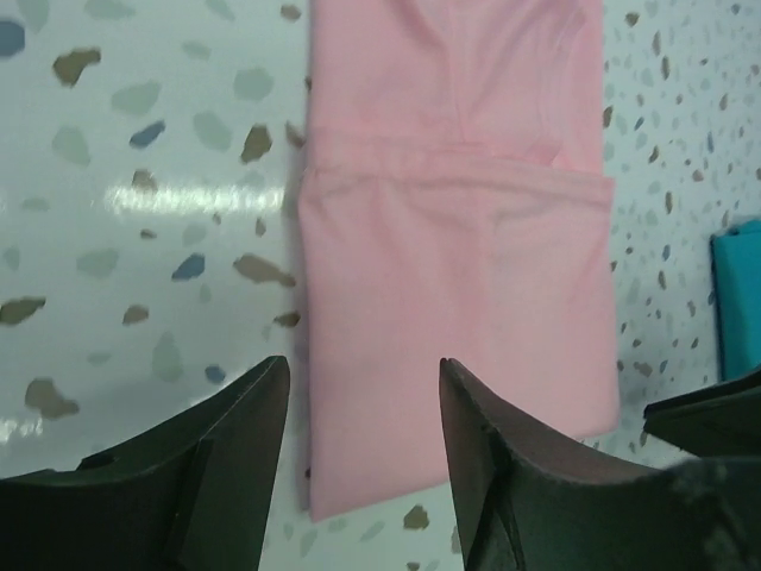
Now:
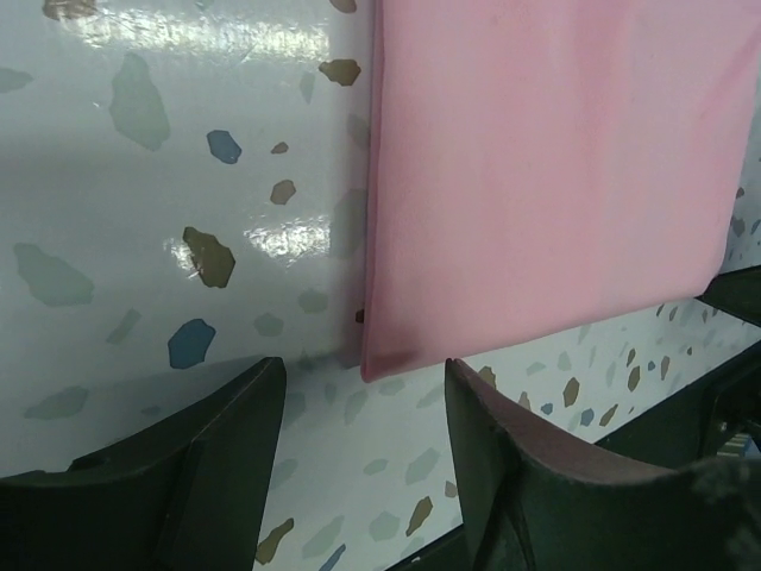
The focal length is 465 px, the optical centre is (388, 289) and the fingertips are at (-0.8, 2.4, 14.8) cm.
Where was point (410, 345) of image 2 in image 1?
[344, 492]
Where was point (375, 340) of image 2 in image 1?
[319, 487]
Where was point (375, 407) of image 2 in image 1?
[326, 541]
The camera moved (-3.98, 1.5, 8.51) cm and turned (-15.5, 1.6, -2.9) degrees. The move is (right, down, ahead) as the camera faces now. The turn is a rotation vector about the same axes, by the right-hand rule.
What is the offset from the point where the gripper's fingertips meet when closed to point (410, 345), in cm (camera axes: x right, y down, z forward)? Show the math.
In image 1: (344, 492)
Lens distortion: small
With the camera's turn undone = (344, 492) rotated by (15.5, -1.6, 2.9) degrees = (328, 353)
Shift in x = 328 - 410 = -82 px
Pixels from centre = 328 - 388 = -60 px
Depth = (focal length * move right - pixels from centre * move ahead) / shift = (465 * (-3.98) - (-60) * 8.51) / (-82) = (-1850.7 - (-510.6)) / (-82) = -1340.1 / (-82) = 16.3 cm
Right of the camera = (x - centre x) * depth / focal length = (410 - 388) * 16.3 / 465 = 0.8 cm
Down from the camera = (y - centre y) * depth / focal length = (345 - 289) * 16.3 / 465 = 2.0 cm
Offset = (right, down, depth) - fingertips = (0.8, 2.0, 16.3) - (-0.8, 2.4, 14.8) = (1.6, -0.4, 1.5) cm
Between the fingers? maybe
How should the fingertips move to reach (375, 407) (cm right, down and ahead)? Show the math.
In image 1: (326, 541)
Lens distortion: small
With the camera's turn undone = (326, 541) rotated by (15.5, -1.6, 2.9) degrees = (311, 393)
Shift in x = 311 - 375 = -64 px
Pixels from centre = 311 - 388 = -77 px
Depth = (focal length * move right - pixels from centre * move ahead) / shift = (465 * (-3.98) - (-77) * 8.51) / (-64) = (-1850.7 - (-655.27)) / (-64) = -1195.43 / (-64) = 18.7 cm
Right of the camera = (x - centre x) * depth / focal length = (375 - 388) * 18.7 / 465 = -0.5 cm
Down from the camera = (y - centre y) * depth / focal length = (407 - 289) * 18.7 / 465 = 4.7 cm
Offset = (right, down, depth) - fingertips = (-0.5, 4.7, 18.7) - (-0.8, 2.4, 14.8) = (0.3, 2.3, 3.9) cm
Between the fingers? no
